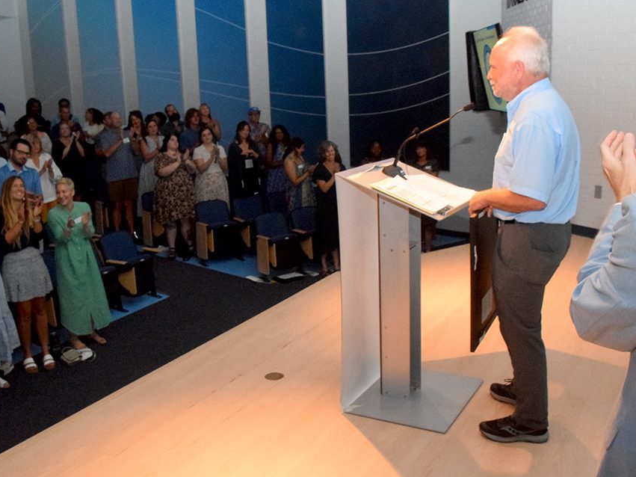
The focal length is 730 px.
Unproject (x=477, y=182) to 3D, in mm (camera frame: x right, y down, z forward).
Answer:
(1990, -693, 9063)

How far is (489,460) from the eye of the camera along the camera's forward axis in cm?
278

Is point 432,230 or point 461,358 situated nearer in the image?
point 461,358

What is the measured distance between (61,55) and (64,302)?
6632 millimetres

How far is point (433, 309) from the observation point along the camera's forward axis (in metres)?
4.58

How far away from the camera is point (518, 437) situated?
2.87 m

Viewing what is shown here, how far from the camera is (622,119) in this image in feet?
20.6

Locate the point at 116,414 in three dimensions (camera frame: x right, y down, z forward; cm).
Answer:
(-92, 81, 335)

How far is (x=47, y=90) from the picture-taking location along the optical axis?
431 inches

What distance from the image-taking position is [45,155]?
6.89 m

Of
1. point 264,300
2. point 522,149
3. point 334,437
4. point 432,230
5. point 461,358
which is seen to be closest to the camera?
point 522,149

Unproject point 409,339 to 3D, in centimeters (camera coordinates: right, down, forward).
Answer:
(40, 44, 317)

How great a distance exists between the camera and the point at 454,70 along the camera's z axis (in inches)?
354

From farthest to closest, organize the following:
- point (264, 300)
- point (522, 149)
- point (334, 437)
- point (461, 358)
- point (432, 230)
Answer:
point (432, 230)
point (264, 300)
point (461, 358)
point (334, 437)
point (522, 149)

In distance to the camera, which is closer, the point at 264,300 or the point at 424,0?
the point at 264,300

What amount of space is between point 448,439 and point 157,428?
1.25 meters

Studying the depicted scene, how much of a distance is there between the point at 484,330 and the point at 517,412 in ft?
1.41

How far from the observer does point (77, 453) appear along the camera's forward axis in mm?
3013

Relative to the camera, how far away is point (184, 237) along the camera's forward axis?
794 centimetres

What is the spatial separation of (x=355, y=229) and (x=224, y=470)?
1.10 meters

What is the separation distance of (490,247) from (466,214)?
611cm

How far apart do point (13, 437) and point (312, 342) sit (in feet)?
5.67

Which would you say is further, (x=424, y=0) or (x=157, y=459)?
(x=424, y=0)
